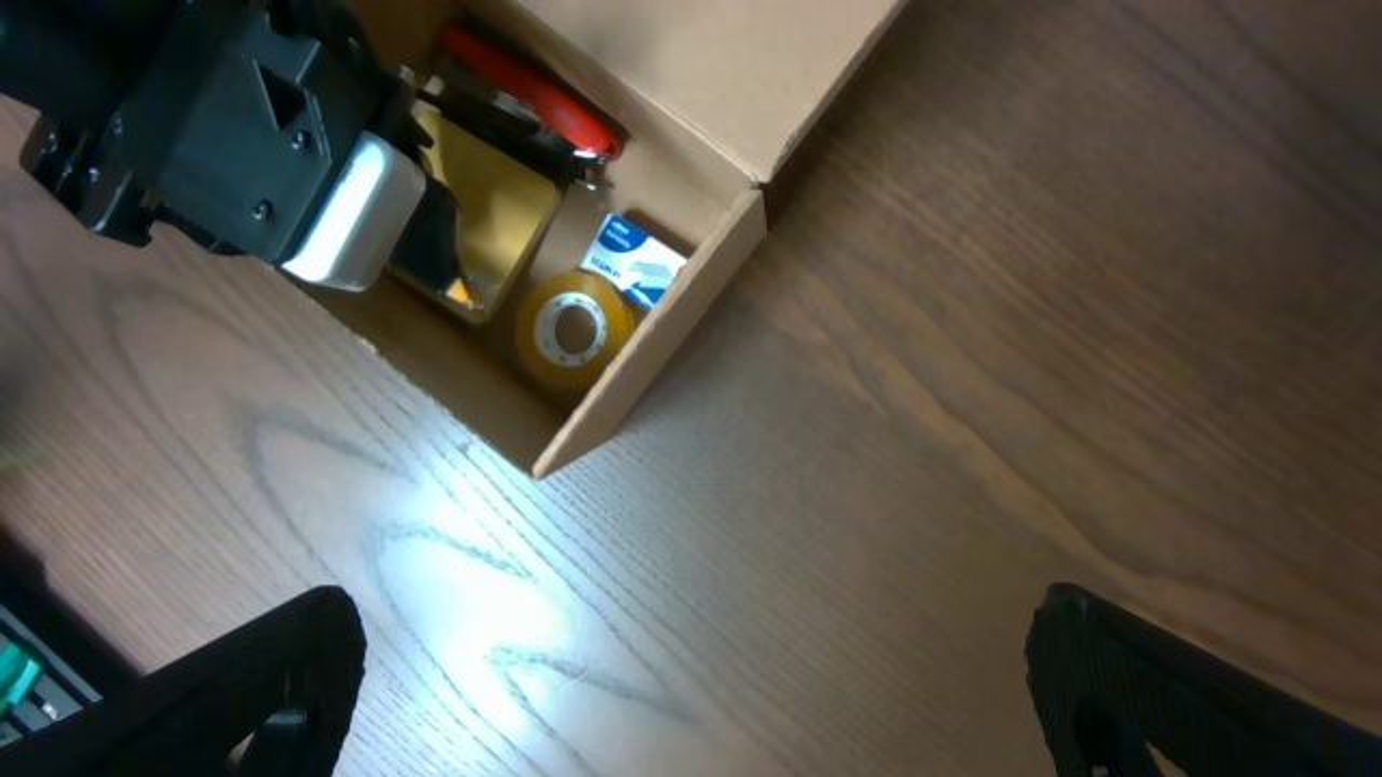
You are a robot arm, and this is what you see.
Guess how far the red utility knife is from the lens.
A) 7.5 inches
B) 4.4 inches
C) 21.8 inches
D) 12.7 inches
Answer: D
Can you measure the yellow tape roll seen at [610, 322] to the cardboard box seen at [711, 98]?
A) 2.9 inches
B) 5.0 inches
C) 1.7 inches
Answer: B
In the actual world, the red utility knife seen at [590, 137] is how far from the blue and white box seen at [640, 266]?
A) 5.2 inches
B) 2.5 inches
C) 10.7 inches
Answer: B
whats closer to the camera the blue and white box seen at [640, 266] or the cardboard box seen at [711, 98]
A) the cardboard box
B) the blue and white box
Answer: A
